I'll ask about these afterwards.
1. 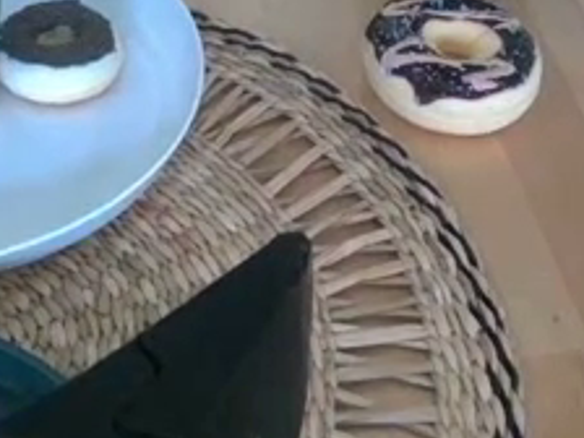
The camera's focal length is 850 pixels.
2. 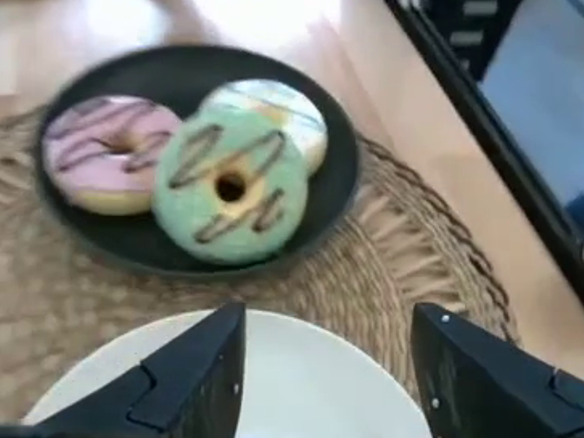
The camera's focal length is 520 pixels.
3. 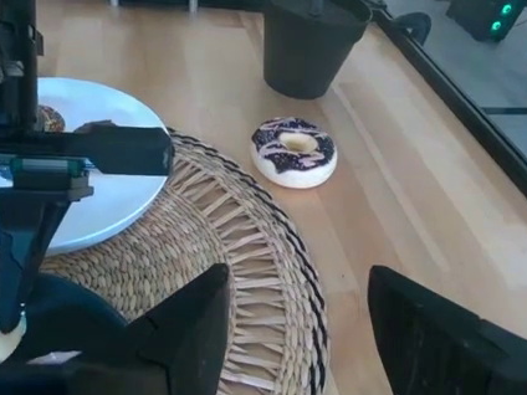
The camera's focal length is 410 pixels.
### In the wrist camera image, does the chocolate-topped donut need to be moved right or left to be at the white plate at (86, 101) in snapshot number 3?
Left.

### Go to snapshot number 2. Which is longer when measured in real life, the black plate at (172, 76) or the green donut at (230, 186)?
The black plate.

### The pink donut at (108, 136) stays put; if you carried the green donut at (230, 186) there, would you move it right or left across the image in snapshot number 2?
Left.

